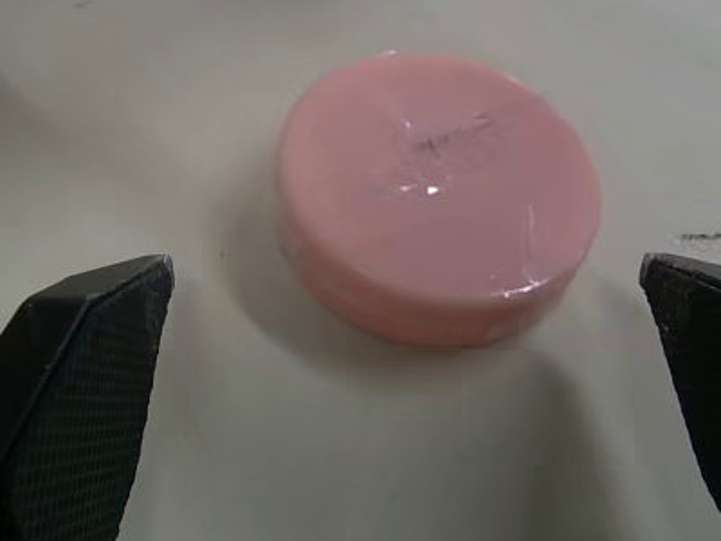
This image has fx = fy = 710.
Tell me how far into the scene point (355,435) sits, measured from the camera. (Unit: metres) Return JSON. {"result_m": 0.105}
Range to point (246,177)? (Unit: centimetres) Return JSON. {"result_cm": 12.8}
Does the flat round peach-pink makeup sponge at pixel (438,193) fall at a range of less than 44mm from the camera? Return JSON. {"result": false}
